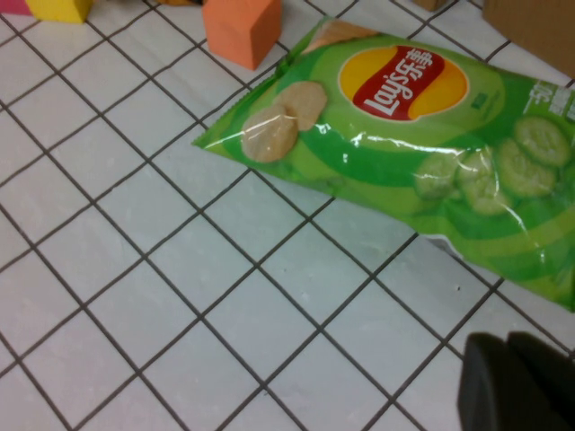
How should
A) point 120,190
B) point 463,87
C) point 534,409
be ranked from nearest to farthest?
point 534,409, point 463,87, point 120,190

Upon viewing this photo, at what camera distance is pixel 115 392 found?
0.866ft

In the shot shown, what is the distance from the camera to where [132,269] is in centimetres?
29.3

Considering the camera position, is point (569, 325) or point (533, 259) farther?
point (569, 325)

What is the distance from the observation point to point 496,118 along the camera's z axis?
0.826 feet

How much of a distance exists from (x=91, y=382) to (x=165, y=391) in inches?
1.45

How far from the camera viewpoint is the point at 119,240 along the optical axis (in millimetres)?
301

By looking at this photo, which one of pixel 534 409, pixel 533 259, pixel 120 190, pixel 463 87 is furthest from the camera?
pixel 120 190

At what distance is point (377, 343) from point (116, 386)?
0.130 metres

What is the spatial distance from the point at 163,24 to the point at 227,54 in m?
0.057

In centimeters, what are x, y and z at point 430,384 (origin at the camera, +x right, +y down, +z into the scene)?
(7.0, 7.6, 26.6)

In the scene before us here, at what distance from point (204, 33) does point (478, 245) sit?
233mm

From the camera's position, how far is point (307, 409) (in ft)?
0.852

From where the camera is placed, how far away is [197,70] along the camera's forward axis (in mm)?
356

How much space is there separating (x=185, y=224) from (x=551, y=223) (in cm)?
18.3

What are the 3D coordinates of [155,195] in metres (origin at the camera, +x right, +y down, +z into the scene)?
(-0.075, -0.019, 0.314)

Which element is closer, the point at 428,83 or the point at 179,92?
the point at 428,83

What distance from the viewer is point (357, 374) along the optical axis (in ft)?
0.876

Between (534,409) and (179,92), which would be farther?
(179,92)

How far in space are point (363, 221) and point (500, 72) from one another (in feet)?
0.340

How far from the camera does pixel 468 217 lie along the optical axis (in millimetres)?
250

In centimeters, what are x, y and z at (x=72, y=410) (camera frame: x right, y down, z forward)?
(-10.1, 8.7, 26.0)

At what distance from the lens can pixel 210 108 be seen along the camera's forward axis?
0.342m
